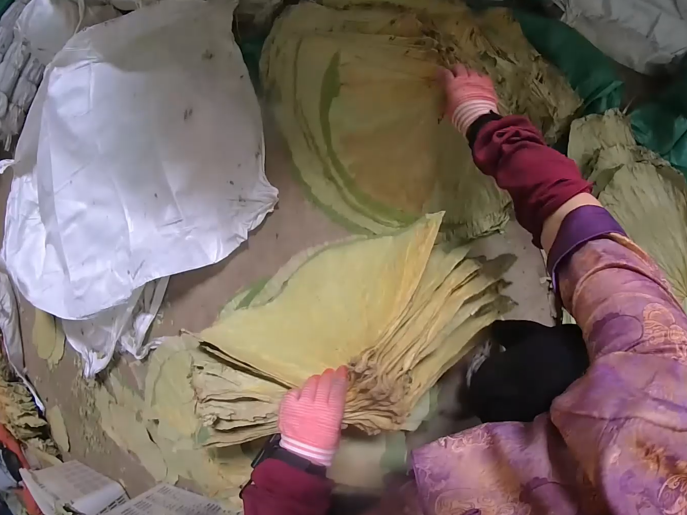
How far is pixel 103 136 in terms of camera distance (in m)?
0.610

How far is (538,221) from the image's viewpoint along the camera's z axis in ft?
1.000

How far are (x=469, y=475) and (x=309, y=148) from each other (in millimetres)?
639

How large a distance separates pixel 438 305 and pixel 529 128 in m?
0.277

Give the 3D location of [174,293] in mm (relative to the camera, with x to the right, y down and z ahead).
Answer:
(-434, 95, 718)

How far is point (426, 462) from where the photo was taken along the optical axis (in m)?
0.208

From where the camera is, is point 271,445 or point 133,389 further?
point 133,389

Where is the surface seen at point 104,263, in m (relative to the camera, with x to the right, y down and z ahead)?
(-0.652, 0.026, 0.671)

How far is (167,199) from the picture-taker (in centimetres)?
65.6

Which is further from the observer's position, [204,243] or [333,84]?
[204,243]

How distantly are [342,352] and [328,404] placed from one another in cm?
10.3

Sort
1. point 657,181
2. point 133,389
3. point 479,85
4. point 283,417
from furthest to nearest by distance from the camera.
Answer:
point 133,389 > point 657,181 > point 479,85 > point 283,417

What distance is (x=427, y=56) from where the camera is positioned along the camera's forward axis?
0.433 meters

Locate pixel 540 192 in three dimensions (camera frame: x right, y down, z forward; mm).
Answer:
(211, -69, 284)

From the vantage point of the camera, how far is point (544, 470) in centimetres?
12.7

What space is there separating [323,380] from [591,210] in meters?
0.374

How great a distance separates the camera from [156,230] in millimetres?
644

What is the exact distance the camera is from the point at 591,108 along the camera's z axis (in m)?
0.487

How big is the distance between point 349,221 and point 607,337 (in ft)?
1.763

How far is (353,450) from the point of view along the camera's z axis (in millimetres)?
493

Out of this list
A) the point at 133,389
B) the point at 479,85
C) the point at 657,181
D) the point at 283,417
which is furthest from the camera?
the point at 133,389

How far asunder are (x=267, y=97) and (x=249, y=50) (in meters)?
0.175
